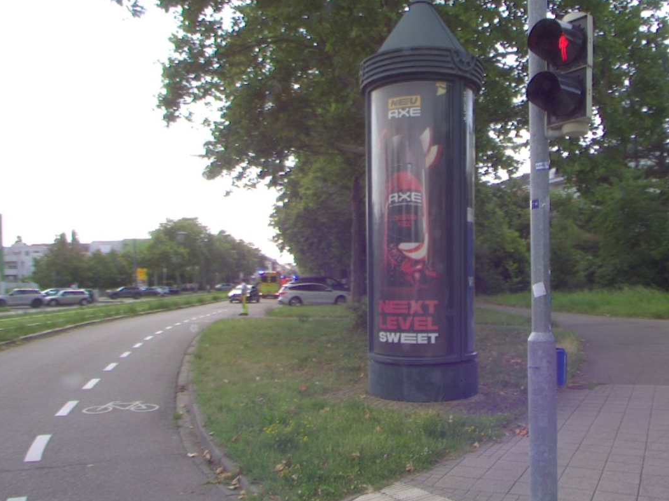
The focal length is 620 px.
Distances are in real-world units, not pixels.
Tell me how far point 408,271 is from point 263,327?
1123 centimetres

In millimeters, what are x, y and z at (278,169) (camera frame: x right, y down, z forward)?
(-2182, -3097, 25476)

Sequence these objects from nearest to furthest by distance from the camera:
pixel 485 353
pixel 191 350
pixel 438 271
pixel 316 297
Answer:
pixel 438 271, pixel 485 353, pixel 191 350, pixel 316 297

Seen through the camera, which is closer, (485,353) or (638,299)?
(485,353)

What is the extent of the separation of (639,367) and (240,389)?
24.5 feet

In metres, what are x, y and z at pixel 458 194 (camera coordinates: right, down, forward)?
(1.61, -0.70, 8.02)

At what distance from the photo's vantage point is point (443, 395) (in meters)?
7.79

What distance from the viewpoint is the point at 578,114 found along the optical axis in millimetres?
3263

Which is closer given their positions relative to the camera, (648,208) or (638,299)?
(638,299)

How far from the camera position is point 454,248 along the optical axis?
26.3 ft

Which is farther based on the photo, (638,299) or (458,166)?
(638,299)

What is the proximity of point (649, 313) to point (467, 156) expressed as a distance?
1774 centimetres

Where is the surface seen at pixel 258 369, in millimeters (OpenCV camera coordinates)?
(-1271, 1917, 10546)

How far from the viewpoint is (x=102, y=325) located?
2232cm

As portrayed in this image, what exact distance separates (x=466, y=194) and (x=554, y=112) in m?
4.74

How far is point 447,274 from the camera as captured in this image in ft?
26.2

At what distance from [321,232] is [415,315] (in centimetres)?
3469

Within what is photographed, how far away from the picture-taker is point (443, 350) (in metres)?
7.91

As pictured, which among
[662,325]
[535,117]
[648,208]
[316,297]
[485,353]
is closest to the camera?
[535,117]

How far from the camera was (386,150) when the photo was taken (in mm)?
8324

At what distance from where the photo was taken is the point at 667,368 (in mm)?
10912

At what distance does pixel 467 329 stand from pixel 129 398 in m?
4.70

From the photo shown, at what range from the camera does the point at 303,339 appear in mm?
14874
